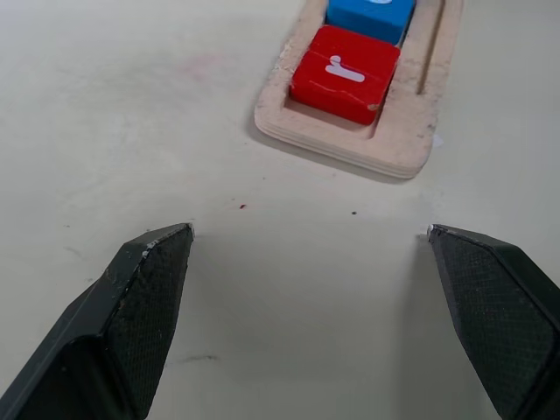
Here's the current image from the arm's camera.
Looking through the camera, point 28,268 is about 10.4cm away.
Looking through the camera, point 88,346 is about 5.6cm away.
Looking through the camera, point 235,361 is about 9.3cm away.
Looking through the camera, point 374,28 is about 13.1cm away.
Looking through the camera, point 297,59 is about 12.7cm away.
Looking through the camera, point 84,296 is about 6.4cm away.
